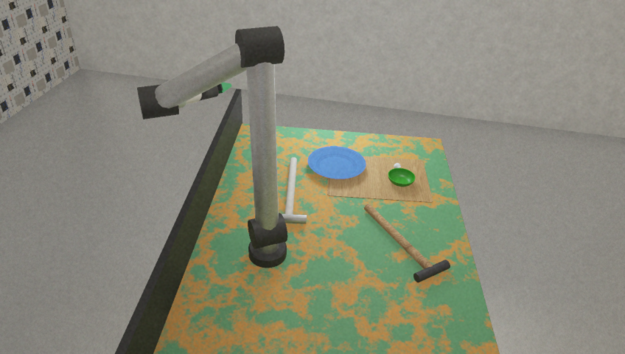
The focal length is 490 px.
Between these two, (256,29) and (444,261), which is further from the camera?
(444,261)

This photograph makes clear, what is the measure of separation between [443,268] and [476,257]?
140.1 cm

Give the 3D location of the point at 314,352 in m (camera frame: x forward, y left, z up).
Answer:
(1.127, -0.004, -0.406)

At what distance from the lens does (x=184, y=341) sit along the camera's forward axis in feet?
3.72

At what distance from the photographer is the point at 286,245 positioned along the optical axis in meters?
1.36

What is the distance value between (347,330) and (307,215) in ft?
1.43

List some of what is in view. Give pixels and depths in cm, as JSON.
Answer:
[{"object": "plate", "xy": [337, 162], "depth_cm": 175.5}, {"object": "bowl", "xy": [401, 177], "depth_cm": 169.9}, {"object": "hammer", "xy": [409, 248], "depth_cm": 138.8}]

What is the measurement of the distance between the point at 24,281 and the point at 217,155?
4.736 feet

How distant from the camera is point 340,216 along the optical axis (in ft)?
5.00

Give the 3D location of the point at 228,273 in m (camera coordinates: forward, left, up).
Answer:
(1.311, 0.228, -0.260)

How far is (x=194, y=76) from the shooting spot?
3.668ft

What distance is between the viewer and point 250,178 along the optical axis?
5.450 feet

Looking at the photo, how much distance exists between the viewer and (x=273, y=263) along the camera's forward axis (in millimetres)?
1322

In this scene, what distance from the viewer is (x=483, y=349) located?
115.5cm

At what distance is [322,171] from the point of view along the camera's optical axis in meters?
1.70

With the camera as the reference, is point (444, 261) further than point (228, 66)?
Yes

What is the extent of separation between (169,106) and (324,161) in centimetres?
69.7
